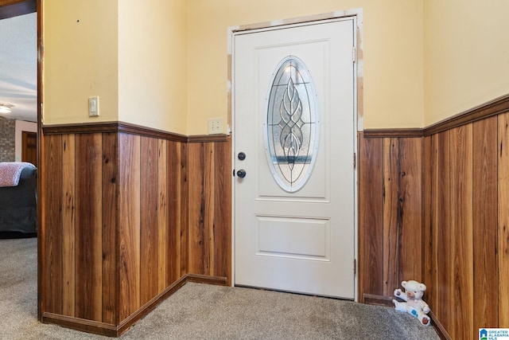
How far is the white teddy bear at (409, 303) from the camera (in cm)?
154.8
